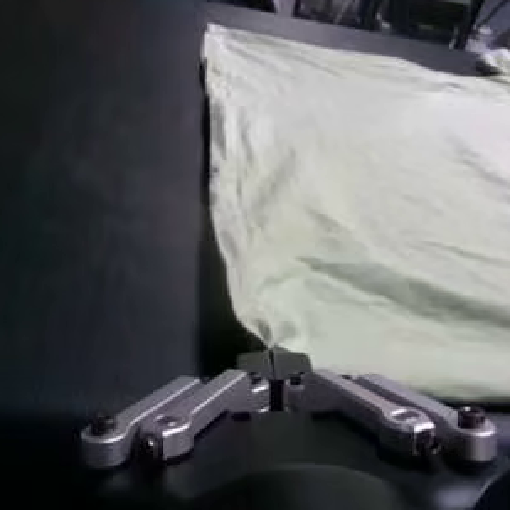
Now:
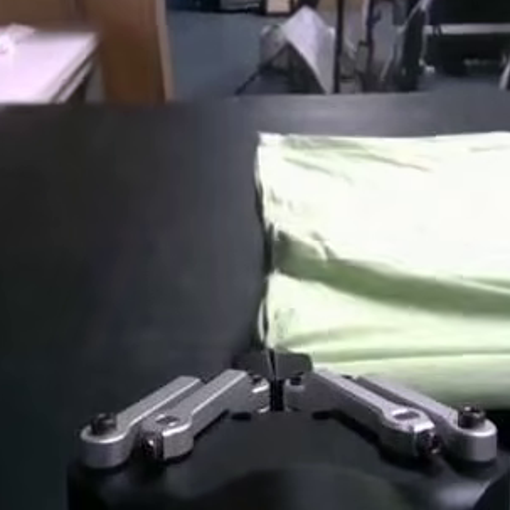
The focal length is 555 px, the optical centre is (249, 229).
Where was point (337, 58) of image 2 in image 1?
out of view
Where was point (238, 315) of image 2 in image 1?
[159, 159]
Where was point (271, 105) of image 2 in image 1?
[222, 12]
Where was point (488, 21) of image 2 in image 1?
out of view
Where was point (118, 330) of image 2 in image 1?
[59, 153]
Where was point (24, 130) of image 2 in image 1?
out of view
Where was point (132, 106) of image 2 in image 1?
out of view
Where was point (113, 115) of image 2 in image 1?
out of view
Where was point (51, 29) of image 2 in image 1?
out of view
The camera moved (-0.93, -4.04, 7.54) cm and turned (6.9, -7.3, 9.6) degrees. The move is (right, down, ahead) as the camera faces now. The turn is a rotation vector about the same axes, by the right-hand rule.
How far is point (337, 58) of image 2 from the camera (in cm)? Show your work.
Same point in image 1: out of view, so can't triangulate
Depth by eye: about 326.7 cm
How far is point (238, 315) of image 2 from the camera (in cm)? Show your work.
Same point in image 1: (159, 159)
Lens distortion: small
Corrected for the turn = (159, 159) rotated by (-6.9, 7.3, -9.6) degrees = (226, 236)
Parallax in y = 236 - 315 = -79 px
Pixels from centre = 236 - 229 = 7 px
Depth = (focal length * move down - pixels from centre * move ahead) / parallax = (555 * (-4.04) - 7 * 7.54) / (-79) = (-2242.2 - 52.78) / (-79) = -2294.98 / (-79) = 29.1 cm
